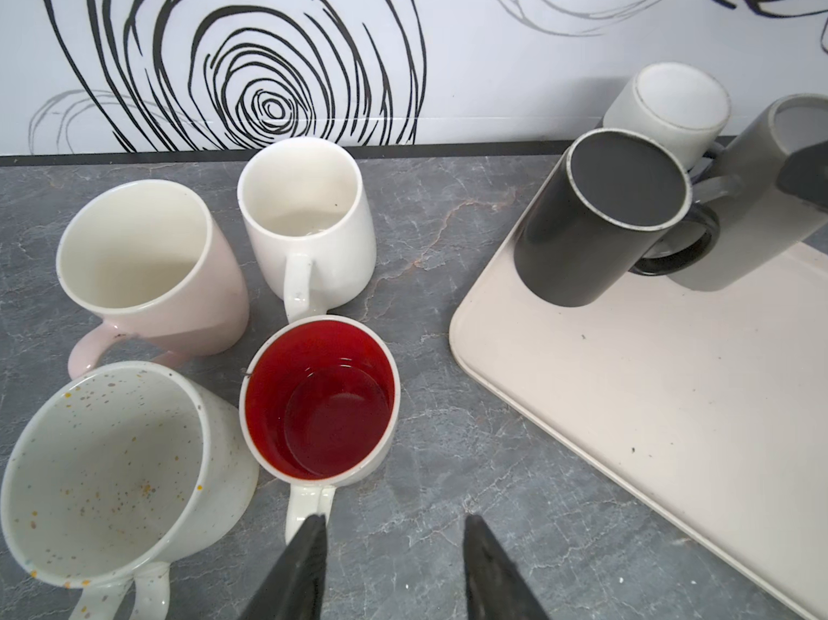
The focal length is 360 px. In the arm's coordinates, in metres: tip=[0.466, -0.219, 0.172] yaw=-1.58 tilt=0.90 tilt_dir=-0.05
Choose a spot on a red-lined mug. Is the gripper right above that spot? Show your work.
Red-lined mug: pixel (323, 397)
Spot straight below the gripper: (380, 516)
Error right in the image ≈ -0.042 m
Error up in the image ≈ 0.073 m
Image right, in the arm's axes = (cos(yaw), sin(yaw)) = (cos(-1.58), sin(-1.58)) = (-0.009, -1.000)
Image up, in the arm's axes = (-sin(yaw), cos(yaw)) = (1.000, -0.009)
Move = error right × image right + error up × image up = -0.042 × (-0.009, -1.000) + 0.073 × (1.000, -0.009) = (0.073, 0.041) m
New position = tip + move = (0.466, -0.219) + (0.073, 0.041) = (0.539, -0.178) m
Length of the move = √(0.073² + 0.041²) = 0.084 m
Lined up (within 0.02 m)? 0.084 ≥ 0.02, so no
